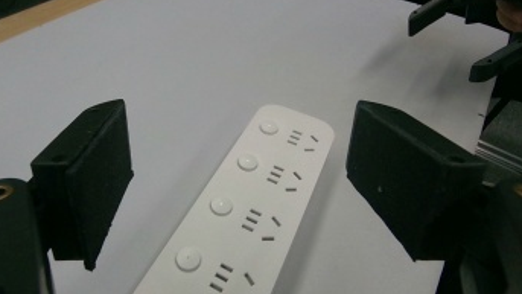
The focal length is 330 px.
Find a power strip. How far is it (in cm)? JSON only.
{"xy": [210, 278], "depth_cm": 18.8}
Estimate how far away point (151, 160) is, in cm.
28.7
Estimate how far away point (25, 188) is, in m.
0.073
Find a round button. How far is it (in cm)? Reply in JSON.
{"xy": [187, 258], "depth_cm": 19.3}
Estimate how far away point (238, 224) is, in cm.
21.2
